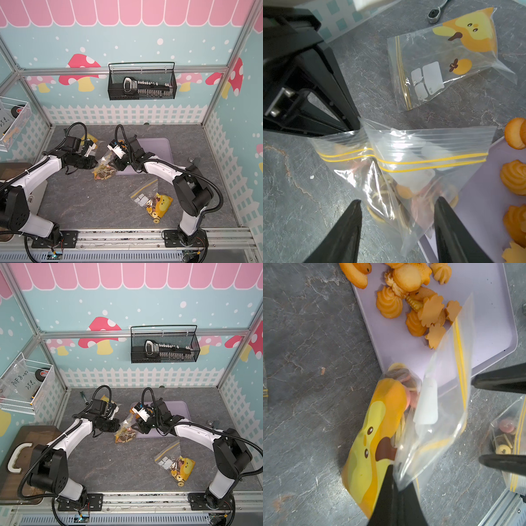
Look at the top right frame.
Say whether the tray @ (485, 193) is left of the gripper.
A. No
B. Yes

A.

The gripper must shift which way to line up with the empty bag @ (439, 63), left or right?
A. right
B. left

A.

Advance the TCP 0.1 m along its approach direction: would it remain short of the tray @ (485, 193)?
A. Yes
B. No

B.

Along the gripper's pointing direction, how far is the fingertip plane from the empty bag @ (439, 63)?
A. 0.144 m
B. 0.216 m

B.

